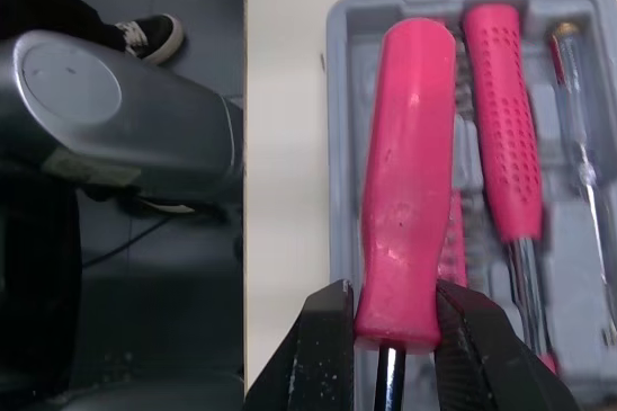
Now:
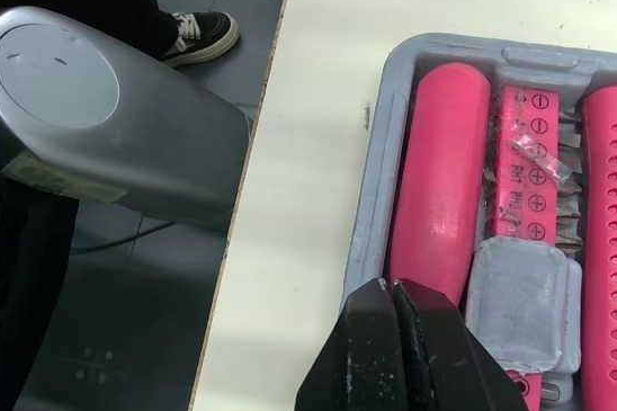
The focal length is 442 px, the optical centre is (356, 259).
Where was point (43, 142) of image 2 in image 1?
[71, 137]
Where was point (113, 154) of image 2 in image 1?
[125, 140]
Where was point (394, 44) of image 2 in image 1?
[329, 7]
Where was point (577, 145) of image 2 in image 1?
[463, 50]
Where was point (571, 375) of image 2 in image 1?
[481, 192]
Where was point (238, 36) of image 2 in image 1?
[183, 35]
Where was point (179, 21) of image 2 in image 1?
[124, 31]
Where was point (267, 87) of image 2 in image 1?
[247, 53]
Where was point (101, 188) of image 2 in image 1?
[120, 171]
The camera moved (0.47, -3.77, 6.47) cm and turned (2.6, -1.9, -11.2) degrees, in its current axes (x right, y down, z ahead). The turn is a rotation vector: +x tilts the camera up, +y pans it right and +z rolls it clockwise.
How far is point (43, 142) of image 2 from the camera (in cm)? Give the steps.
Match in image 1: (71, 137)
Lens distortion: small
With the camera's turn undone = (71, 137) rotated by (-2.6, 1.9, 11.2) degrees = (121, 111)
Disparity in x = 121 - 43 = 78 px
Pixels from centre = 121 - 356 = -235 px
Depth = (focal length * move right - pixels from centre * move ahead) / disparity = (442 * 0.47 - (-235) * 6.47) / 78 = (207.74 - (-1520.45)) / 78 = 1728.19 / 78 = 22.2 cm
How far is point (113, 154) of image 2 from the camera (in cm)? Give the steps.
Match in image 1: (125, 140)
Lens distortion: small
With the camera's turn undone = (125, 140) rotated by (-2.6, 1.9, 11.2) degrees = (171, 123)
Disparity in x = 171 - 113 = 58 px
Pixels from centre = 171 - 356 = -185 px
Depth = (focal length * move right - pixels from centre * move ahead) / disparity = (442 * 0.47 - (-185) * 6.47) / 58 = (207.74 - (-1196.95)) / 58 = 1404.69 / 58 = 24.2 cm
